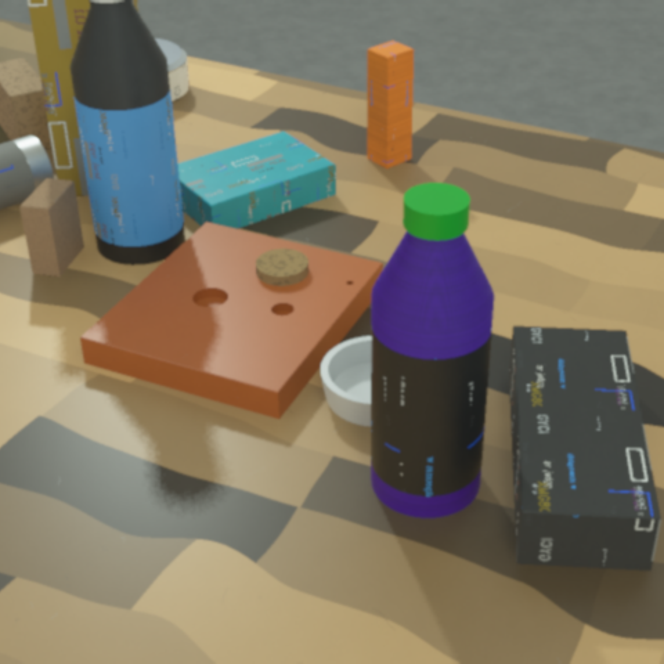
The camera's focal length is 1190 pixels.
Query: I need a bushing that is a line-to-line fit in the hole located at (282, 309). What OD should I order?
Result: 1.4cm.
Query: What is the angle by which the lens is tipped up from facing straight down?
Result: 55 degrees.
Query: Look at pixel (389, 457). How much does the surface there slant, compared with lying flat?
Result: 90 degrees.
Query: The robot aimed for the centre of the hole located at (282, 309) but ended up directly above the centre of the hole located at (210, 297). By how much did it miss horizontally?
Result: 4.7cm.
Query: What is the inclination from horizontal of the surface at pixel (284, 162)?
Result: 0 degrees.
